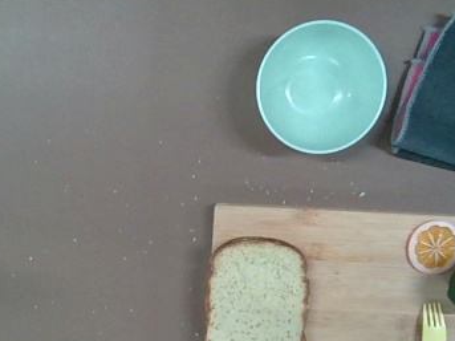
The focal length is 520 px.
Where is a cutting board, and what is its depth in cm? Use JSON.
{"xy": [366, 293], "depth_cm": 55.0}
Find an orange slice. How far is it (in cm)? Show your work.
Pixel: (434, 247)
Endpoints: (435, 220), (435, 273)
Apparent size = 273 - 220 = 53 px
Real size ≈ 5.6 cm
Distance from the camera = focal length * real size / apparent size = 520 * 5.6 / 53 = 54.9 cm
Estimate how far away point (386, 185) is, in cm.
54.0
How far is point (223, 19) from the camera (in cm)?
51.2
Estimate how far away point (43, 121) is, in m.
0.538
